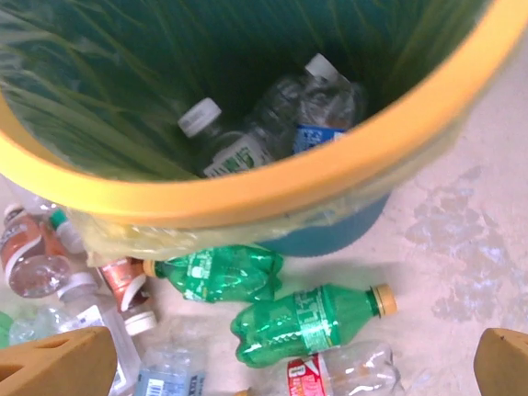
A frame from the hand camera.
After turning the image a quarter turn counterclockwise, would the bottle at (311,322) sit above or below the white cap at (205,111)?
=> Above.
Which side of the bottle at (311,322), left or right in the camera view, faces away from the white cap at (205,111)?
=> Right.
